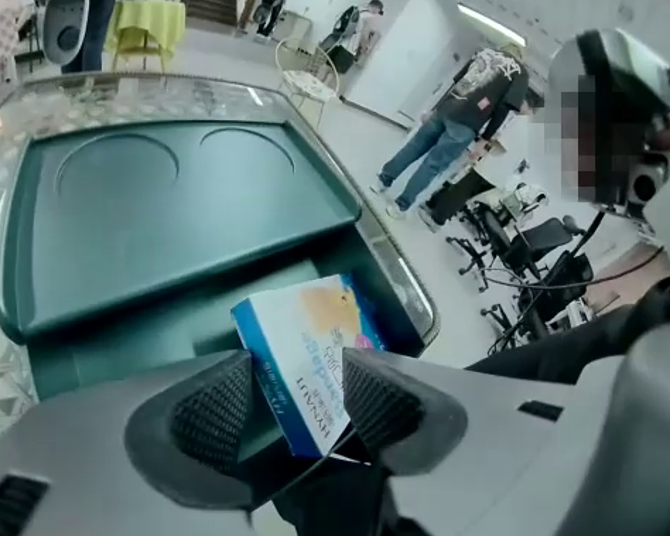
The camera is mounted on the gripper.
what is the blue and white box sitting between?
the two gripper fingers
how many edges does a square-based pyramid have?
8 edges
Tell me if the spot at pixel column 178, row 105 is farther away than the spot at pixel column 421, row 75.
No
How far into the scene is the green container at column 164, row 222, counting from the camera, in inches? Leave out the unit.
4.1
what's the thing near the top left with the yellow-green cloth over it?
looks like a table
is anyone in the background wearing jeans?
Yes, a person in a dark top is wearing blue jeans.
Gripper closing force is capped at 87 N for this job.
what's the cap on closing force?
87 N
